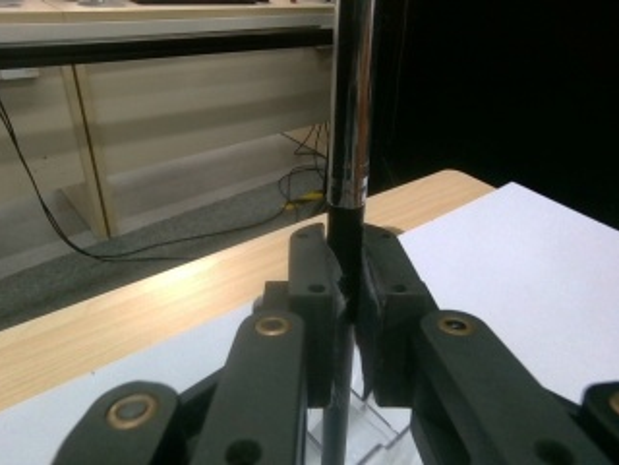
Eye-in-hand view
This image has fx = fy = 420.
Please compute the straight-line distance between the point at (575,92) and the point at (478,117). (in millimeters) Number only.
268
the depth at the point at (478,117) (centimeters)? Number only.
121.7
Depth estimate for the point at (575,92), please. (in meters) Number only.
0.984
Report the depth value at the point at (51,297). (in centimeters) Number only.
123.4
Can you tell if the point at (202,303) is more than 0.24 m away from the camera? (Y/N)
Y
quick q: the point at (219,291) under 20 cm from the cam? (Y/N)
N
